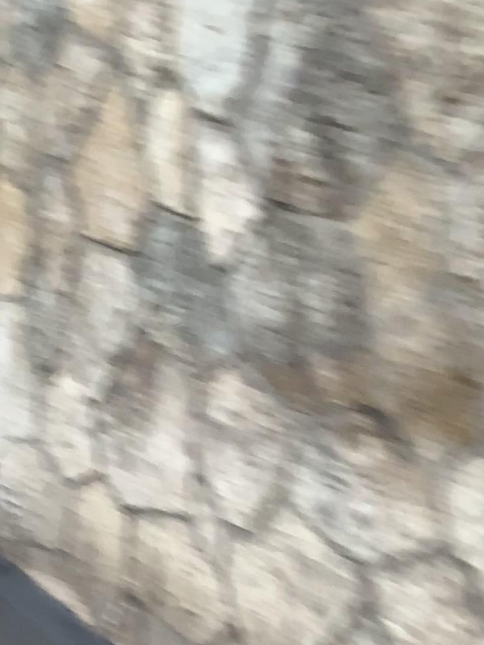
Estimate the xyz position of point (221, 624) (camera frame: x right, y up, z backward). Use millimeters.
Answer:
(-51, -798, -2712)

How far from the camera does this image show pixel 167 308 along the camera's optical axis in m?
2.85

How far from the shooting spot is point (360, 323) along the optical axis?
7.21 ft

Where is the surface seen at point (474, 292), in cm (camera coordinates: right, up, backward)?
(42, 5, -193)

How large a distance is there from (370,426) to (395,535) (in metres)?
0.23

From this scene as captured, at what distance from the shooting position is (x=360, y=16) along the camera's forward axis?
214 centimetres

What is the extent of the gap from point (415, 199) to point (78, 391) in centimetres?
161

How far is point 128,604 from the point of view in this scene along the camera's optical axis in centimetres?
313

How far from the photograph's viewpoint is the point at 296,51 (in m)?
2.32

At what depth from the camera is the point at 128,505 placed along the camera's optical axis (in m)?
3.11

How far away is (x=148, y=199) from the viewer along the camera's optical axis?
2.90 metres

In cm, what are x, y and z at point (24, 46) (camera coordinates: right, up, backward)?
(-72, 91, -350)

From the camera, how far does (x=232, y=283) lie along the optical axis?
2.59m

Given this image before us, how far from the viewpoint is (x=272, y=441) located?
8.15 ft
